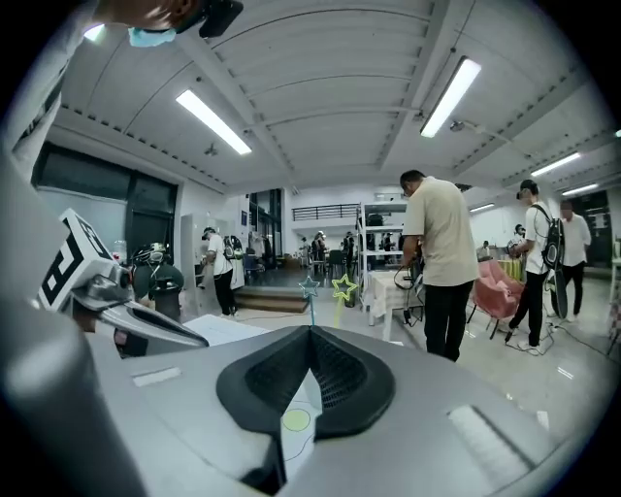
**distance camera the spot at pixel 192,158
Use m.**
Looks like 2.005 metres.

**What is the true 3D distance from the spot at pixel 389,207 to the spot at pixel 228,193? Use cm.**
About 369.7 centimetres, straight-line.

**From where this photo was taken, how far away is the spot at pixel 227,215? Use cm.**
Approximately 349.9 centimetres.

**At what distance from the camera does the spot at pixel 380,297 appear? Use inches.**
Close to 44.3 inches.

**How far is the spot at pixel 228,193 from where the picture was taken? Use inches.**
130.6 inches from the camera.

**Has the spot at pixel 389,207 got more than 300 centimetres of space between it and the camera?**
no

